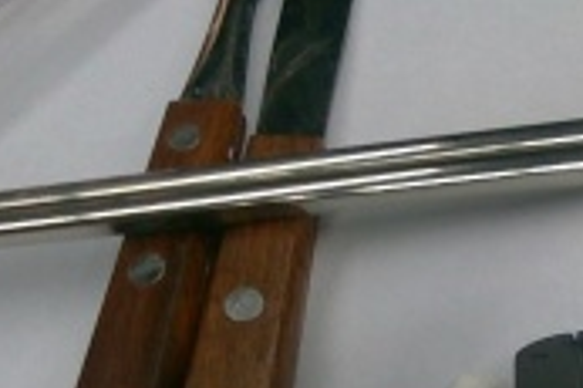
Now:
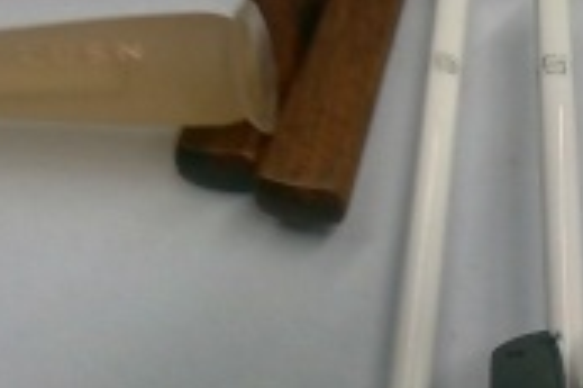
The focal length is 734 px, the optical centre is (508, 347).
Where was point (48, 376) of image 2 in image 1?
out of view
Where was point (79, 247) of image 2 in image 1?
out of view
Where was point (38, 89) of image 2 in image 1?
out of view
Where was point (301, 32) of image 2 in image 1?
out of view
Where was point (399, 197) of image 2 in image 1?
out of view
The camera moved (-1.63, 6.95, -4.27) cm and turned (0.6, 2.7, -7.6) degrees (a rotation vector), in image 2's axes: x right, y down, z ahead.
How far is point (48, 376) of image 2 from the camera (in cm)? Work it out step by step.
Same point in image 1: out of view, so can't triangulate
Estimated depth ≈ 11.7 cm
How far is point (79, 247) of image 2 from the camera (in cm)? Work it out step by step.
Same point in image 1: out of view, so can't triangulate
Estimated depth ≈ 12.8 cm
